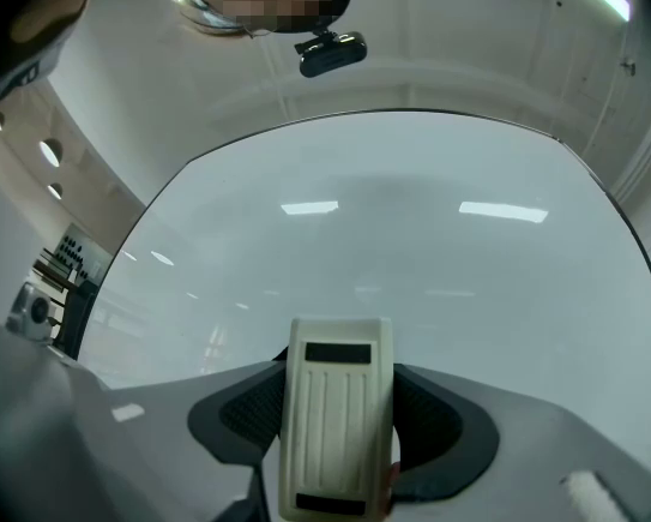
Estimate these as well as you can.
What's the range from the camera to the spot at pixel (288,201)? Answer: Roughly 21.5 cm.
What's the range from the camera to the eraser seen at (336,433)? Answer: Roughly 7.0 cm.
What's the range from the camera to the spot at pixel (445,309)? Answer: Roughly 10.8 cm.
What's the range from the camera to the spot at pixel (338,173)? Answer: Roughly 22.1 cm.
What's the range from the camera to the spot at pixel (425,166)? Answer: Roughly 19.3 cm.
